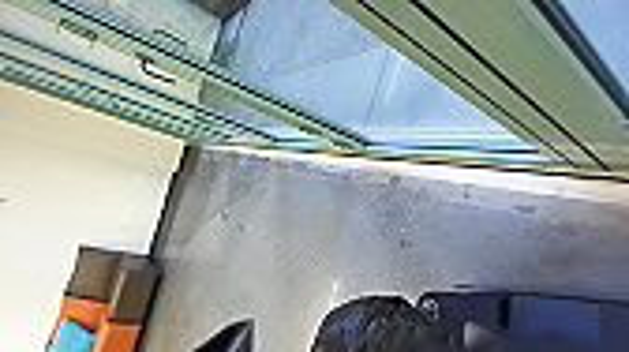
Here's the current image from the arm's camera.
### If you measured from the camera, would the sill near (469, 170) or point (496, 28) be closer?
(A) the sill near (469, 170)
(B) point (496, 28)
(B) point (496, 28)

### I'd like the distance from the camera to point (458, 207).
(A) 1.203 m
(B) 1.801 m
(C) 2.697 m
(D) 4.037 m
(A) 1.203 m

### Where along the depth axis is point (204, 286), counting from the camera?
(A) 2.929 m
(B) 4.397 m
(A) 2.929 m

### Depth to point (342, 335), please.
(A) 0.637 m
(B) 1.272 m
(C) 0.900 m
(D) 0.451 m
(A) 0.637 m

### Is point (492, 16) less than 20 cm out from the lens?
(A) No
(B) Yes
(A) No

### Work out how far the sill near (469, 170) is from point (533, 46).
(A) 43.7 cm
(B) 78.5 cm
(B) 78.5 cm

